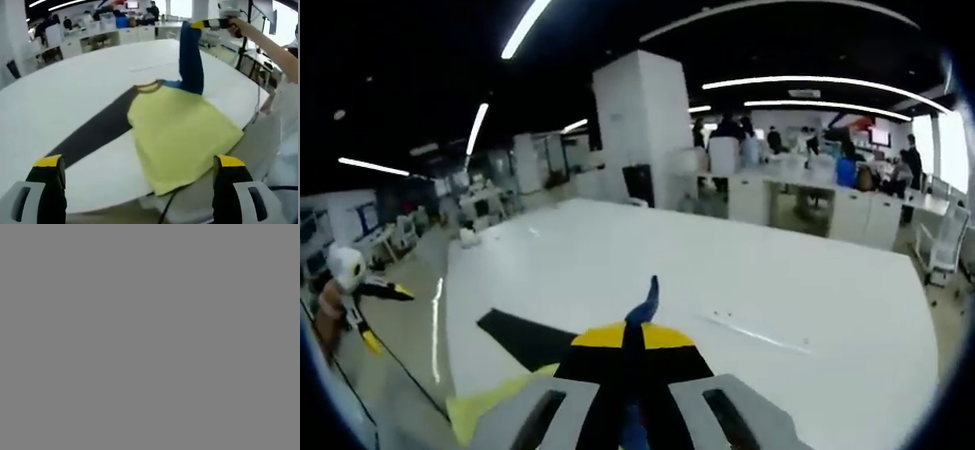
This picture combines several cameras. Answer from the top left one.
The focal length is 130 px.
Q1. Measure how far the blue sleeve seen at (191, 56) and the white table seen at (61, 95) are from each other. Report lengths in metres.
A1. 0.617 metres.

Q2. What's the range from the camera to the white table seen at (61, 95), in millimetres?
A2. 525 millimetres.

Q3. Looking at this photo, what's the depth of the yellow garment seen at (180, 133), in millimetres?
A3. 386 millimetres.

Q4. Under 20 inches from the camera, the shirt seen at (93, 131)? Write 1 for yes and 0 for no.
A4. 1

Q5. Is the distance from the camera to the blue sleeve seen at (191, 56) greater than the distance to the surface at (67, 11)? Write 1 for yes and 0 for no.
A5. 0

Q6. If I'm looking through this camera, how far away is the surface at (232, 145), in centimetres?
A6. 34.3 centimetres.

